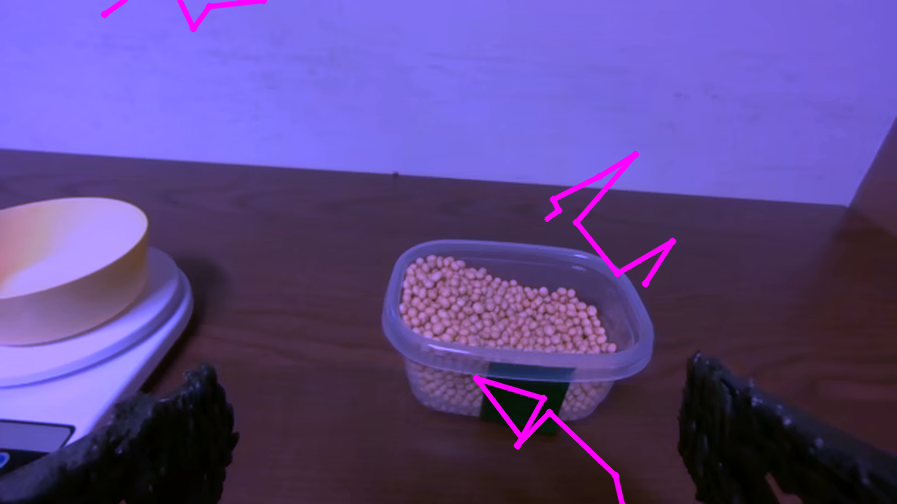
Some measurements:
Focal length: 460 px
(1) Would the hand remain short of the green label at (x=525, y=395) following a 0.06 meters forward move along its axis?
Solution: yes
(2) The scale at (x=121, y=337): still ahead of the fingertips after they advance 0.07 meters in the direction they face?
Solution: yes
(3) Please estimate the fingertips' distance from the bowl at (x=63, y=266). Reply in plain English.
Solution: The bowl at (x=63, y=266) lies roughly 0.356 meters from the fingertips.
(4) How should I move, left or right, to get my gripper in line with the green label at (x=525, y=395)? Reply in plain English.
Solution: For alignment with the green label at (x=525, y=395), the direction of travel is right.
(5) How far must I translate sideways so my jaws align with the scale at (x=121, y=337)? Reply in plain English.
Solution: The left/right displacement of the scale at (x=121, y=337) relative to the tool tip is 0.201 meters to the left.
